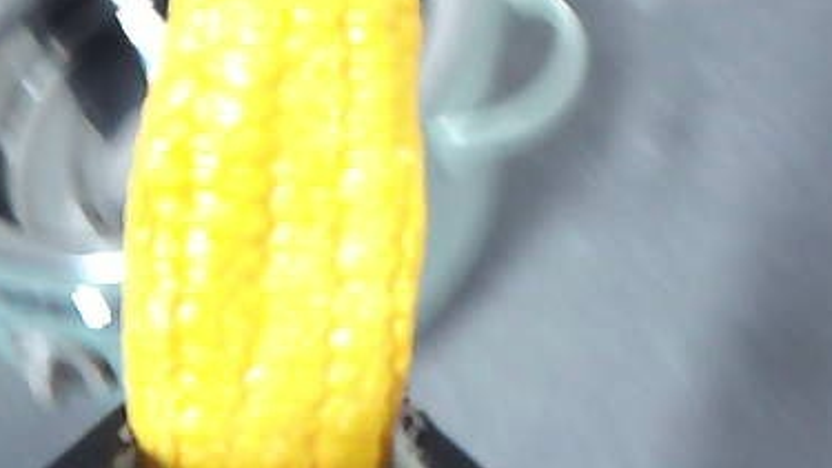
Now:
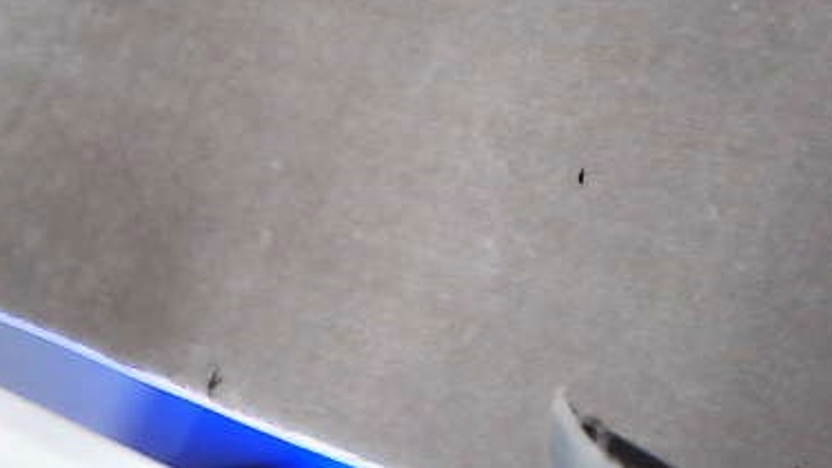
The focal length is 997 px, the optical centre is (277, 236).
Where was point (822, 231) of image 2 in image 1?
out of view
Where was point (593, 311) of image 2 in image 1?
out of view
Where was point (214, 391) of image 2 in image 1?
out of view
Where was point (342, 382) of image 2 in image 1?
out of view
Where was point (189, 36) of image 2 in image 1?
out of view
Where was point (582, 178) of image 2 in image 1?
out of view
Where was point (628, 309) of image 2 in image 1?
out of view
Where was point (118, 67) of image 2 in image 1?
out of view
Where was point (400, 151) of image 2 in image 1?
out of view
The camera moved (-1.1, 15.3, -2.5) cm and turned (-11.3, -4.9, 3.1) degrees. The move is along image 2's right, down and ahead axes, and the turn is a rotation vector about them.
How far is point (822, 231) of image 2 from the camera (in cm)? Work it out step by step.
Same point in image 1: out of view, so can't triangulate
Depth ≈ 34.3 cm
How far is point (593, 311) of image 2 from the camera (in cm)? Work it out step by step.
Same point in image 1: out of view, so can't triangulate
Depth ≈ 35.8 cm
